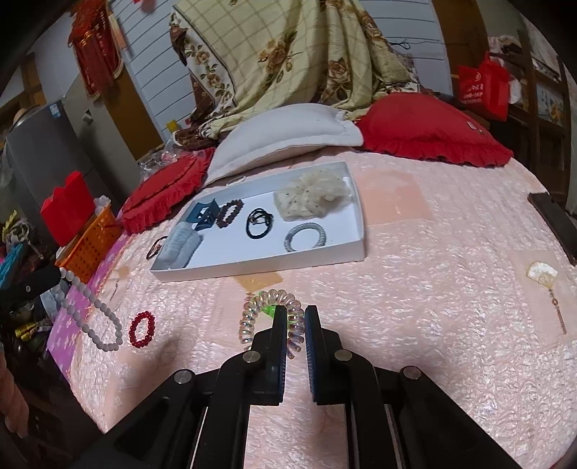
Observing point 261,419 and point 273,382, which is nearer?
point 273,382

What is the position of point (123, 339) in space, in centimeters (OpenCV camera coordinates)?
(-28.2, 14.1, 27.9)

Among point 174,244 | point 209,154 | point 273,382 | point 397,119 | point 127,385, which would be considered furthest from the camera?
point 209,154

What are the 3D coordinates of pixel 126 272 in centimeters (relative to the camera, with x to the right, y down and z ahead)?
(-38.7, 3.8, 41.9)

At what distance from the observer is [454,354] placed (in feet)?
0.470

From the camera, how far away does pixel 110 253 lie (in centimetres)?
55.6

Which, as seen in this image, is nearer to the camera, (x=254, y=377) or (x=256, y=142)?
(x=254, y=377)

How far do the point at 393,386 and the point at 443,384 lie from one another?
130 mm

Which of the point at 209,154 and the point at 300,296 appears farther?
the point at 209,154

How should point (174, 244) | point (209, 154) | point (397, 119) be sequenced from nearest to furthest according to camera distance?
point (174, 244) < point (397, 119) < point (209, 154)

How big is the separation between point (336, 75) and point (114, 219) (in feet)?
3.412

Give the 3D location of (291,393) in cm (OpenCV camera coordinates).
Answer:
(0.1, 12.3, 17.3)

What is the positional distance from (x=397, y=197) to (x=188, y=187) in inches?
18.53

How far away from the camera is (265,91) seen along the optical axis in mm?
805

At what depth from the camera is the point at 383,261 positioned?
0.785 feet

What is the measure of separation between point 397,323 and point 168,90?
1.532 metres

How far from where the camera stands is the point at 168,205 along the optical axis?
0.479 metres

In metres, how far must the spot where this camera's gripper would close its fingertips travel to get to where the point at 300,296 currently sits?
0.117

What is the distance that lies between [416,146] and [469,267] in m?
0.300

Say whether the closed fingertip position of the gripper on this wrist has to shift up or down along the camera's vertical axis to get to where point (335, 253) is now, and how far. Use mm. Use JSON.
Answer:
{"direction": "up", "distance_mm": 39}

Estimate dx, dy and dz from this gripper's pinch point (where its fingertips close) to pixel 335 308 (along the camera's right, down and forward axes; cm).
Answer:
(4.5, 1.7, 9.2)

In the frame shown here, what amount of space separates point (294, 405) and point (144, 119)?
165.8cm

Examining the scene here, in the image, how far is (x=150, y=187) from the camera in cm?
52.5

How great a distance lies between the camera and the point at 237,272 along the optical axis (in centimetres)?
28.9

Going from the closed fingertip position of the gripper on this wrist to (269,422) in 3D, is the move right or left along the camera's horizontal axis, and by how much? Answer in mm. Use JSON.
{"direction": "left", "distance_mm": 20}

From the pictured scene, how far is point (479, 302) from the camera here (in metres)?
0.162

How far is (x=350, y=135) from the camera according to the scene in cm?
41.1
